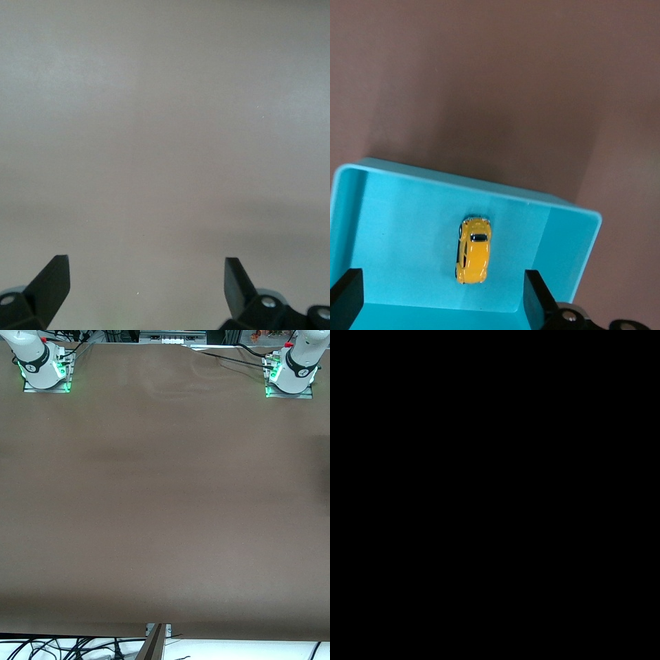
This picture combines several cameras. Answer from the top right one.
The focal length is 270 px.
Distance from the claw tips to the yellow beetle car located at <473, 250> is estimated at 23 cm.
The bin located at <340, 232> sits 22 cm from the gripper's fingertips.
